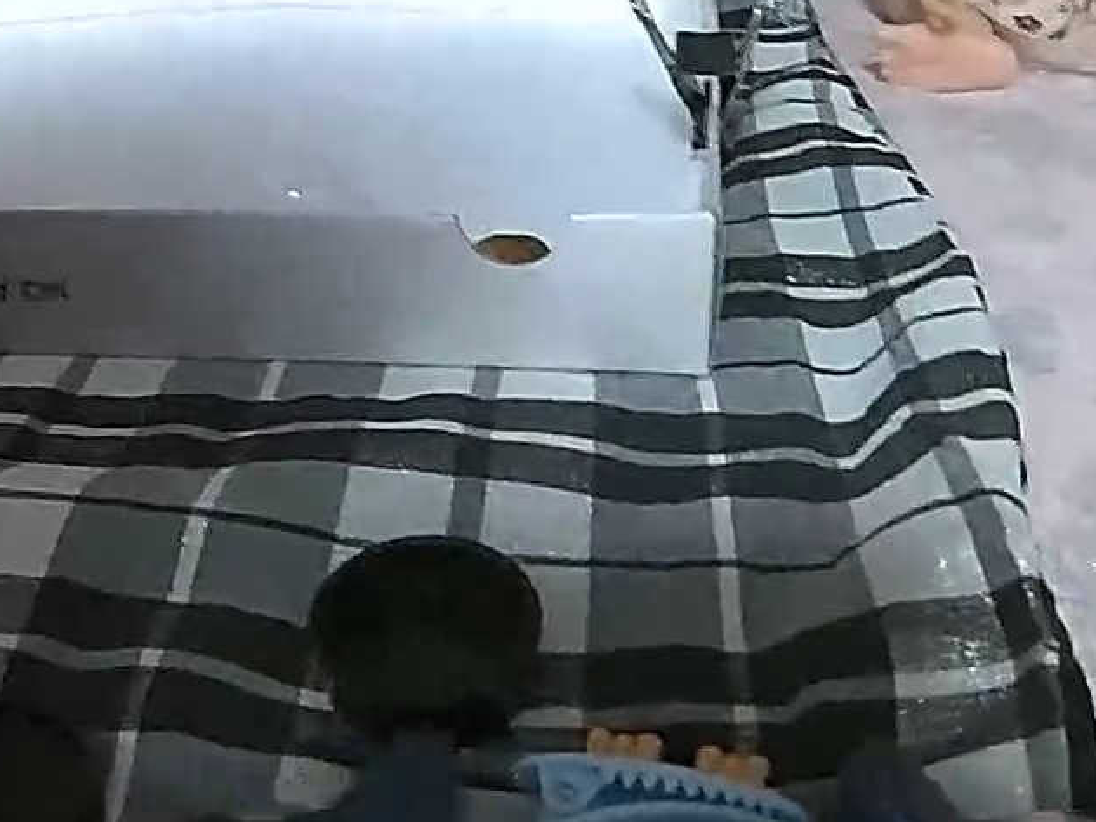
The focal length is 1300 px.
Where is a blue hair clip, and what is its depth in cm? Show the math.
Pixel: (607, 808)
Edge pixels: (544, 808), (803, 808)
Size in pixels = 803 − 544 = 259 px
True size ≈ 3.4 cm
Distance from the camera = focal length × true size ÷ size in pixels = 1300 × 3.4 ÷ 259 = 17.1 cm
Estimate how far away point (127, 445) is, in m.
0.23
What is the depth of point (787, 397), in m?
0.25
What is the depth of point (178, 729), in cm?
17.5
